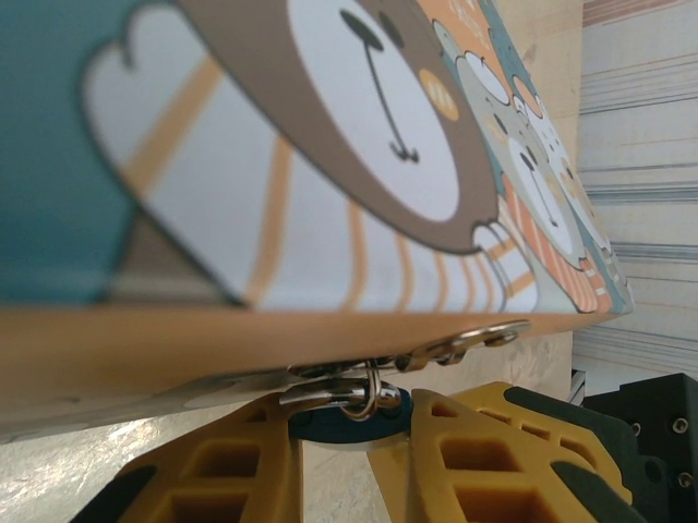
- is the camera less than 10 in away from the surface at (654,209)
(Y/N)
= N
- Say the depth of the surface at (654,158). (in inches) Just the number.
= 20.0
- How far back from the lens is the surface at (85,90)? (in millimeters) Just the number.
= 29
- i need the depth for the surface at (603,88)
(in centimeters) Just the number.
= 52.9
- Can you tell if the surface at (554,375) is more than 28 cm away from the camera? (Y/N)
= Y
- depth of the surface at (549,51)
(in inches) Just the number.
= 15.8
